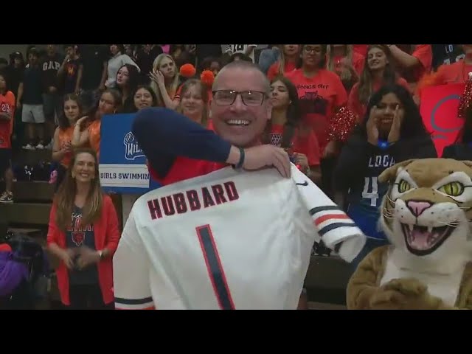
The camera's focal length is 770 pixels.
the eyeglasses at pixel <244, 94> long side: 0.5 feet
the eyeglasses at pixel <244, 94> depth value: 6.6 feet
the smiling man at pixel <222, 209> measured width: 1.9 feet
